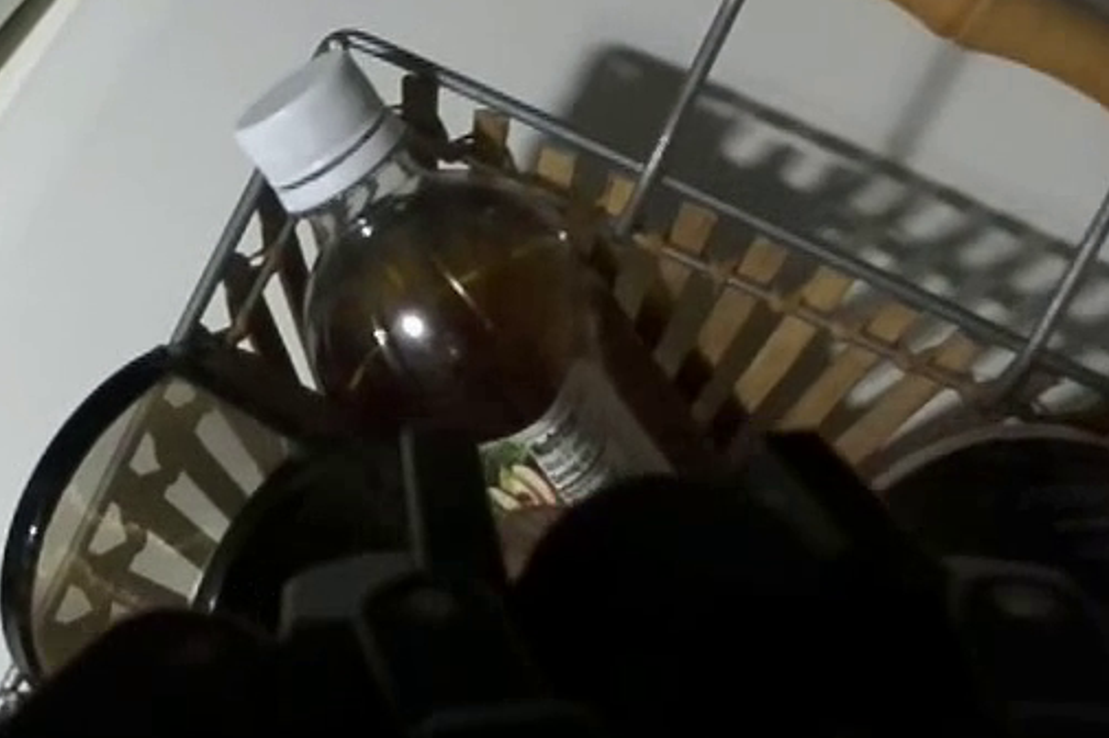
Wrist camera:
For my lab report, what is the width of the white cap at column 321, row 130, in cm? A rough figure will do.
approx. 3 centimetres
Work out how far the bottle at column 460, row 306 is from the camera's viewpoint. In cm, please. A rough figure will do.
approx. 34 centimetres
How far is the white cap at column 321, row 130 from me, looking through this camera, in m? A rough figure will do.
approx. 0.33 metres
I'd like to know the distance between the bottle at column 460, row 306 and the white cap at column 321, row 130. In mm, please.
approx. 47 millimetres
